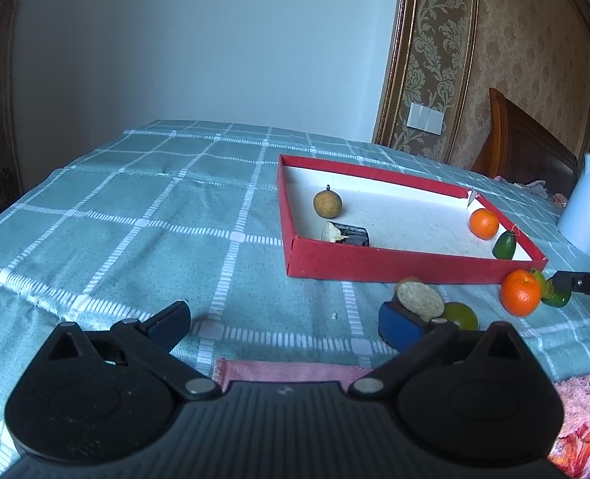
the point at (92, 143) camera distance (meters): 0.694
the point at (528, 191) camera distance (meters): 0.774
the point at (463, 251) camera distance (meters): 0.291
the point at (267, 110) camera distance (meters): 0.820
the point at (279, 350) camera distance (meters): 0.153
the point at (226, 405) camera distance (meters): 0.054
the point at (180, 25) observed depth (meters): 0.601
distance the point at (92, 143) to the point at (279, 350) (meters): 0.899
